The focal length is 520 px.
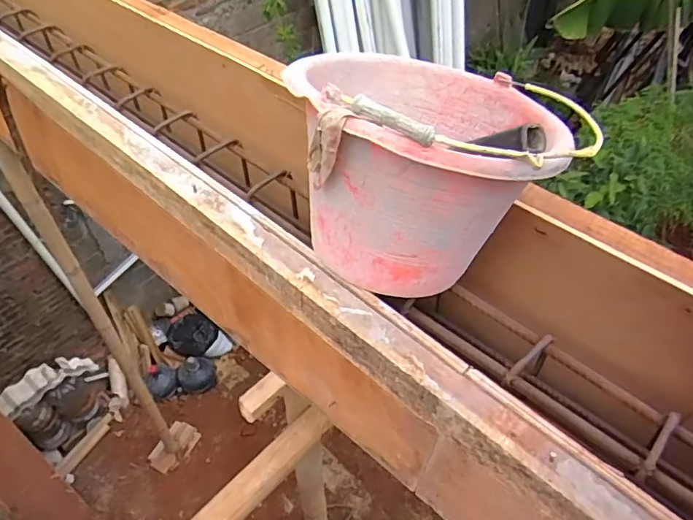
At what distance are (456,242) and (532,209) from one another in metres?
0.152

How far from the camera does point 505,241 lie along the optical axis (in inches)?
25.30

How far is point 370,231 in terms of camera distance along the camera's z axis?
0.505 meters

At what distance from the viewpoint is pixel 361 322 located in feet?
1.757

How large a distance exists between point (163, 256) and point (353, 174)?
0.587m

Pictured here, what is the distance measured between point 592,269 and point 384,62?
0.346 metres

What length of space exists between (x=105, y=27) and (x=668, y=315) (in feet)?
3.887

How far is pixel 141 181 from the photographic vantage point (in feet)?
2.400

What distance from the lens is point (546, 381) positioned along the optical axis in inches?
24.85

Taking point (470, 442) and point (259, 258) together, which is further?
point (259, 258)

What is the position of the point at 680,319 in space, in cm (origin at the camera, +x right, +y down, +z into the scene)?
(35.4, 6.3, 54.7)

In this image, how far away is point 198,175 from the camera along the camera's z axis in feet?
2.254

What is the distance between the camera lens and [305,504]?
1528 millimetres

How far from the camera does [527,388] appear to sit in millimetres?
536

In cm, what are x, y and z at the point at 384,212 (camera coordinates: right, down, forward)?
(3.6, -4.5, 48.1)

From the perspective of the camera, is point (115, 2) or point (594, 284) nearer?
point (594, 284)

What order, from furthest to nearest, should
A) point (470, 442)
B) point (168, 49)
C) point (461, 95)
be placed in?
point (168, 49), point (461, 95), point (470, 442)

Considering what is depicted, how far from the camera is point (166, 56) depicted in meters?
0.983

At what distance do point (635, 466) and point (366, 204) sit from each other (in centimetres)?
35.5

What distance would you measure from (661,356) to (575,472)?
0.721 feet

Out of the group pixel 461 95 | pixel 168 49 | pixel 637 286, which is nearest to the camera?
pixel 637 286

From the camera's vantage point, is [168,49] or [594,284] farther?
[168,49]

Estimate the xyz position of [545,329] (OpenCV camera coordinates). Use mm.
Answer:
(258, 89, 670)
